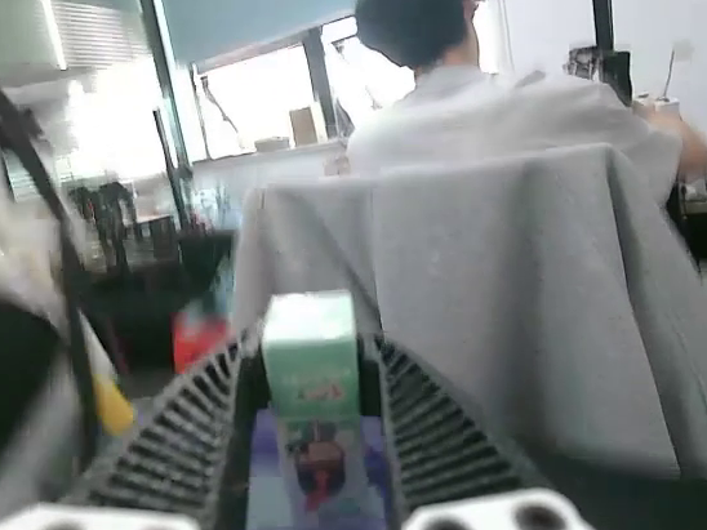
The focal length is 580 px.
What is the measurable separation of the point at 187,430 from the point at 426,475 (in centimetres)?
3.9

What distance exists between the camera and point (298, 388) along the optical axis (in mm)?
120

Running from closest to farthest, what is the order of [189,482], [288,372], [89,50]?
[189,482], [288,372], [89,50]

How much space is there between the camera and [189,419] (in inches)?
3.86

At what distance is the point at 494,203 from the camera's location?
0.497 m

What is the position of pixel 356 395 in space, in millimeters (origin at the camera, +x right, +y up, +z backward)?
(1, -27, -121)

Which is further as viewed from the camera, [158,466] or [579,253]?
[579,253]

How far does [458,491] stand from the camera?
0.083 meters

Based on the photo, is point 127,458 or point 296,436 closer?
point 127,458

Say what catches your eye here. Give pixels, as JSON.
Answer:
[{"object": "small eraser", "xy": [310, 343]}]

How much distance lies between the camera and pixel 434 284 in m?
0.520

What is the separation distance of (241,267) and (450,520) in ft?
1.749

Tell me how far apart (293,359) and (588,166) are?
0.414 meters

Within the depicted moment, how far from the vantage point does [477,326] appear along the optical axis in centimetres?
52.2

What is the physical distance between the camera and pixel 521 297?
51.6cm

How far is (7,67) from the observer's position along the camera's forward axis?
7.866ft

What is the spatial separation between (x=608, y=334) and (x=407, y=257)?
0.575ft

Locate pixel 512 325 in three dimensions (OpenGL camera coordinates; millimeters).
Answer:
(141, -54, -523)
